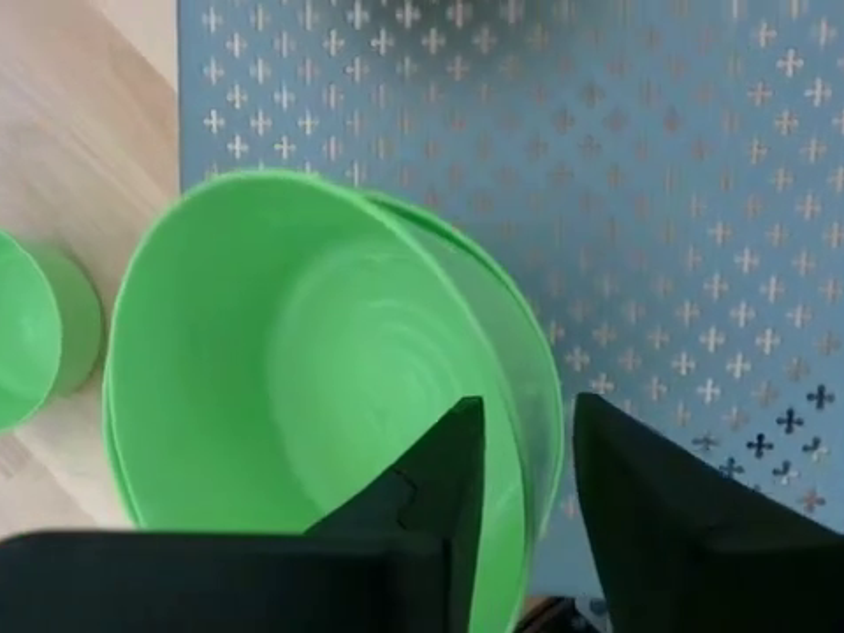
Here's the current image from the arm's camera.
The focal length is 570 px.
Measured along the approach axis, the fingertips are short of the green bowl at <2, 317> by 0.24 meters.
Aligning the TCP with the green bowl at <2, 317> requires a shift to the left.
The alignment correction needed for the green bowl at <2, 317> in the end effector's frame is 0.31 meters to the left and 0.07 meters down.
